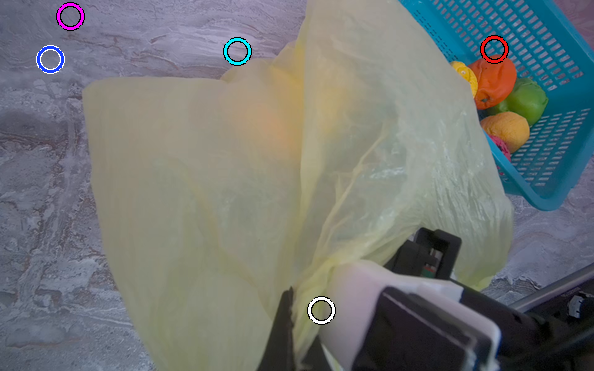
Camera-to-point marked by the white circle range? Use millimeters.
77
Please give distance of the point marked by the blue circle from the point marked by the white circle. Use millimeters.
414
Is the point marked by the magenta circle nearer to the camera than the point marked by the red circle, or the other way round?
point marked by the magenta circle
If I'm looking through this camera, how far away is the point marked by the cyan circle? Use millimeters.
312
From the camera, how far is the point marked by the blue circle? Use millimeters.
262
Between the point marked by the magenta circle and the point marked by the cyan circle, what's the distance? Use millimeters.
215
